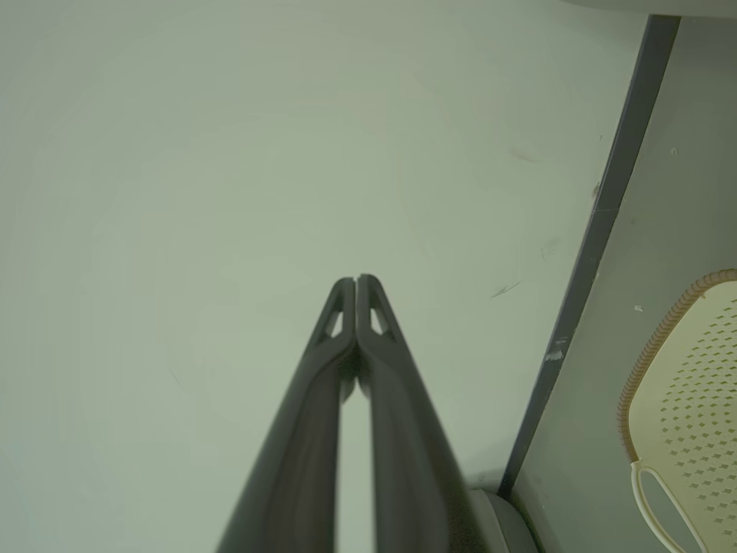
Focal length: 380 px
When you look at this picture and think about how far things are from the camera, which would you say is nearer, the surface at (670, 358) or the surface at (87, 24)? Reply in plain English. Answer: It looks like the surface at (87, 24) is nearer.
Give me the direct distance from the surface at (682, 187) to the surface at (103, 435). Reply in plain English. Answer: I get 104.4 cm.
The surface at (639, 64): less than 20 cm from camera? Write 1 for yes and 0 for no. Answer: 0
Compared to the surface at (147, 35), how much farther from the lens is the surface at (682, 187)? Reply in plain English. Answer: Depth difference is 12.2 cm.
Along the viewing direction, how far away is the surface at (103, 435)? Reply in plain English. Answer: About 69.9 cm from the camera.
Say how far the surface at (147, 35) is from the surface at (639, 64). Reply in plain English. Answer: I get 63.0 cm.
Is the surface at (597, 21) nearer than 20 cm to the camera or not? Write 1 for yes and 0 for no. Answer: 0
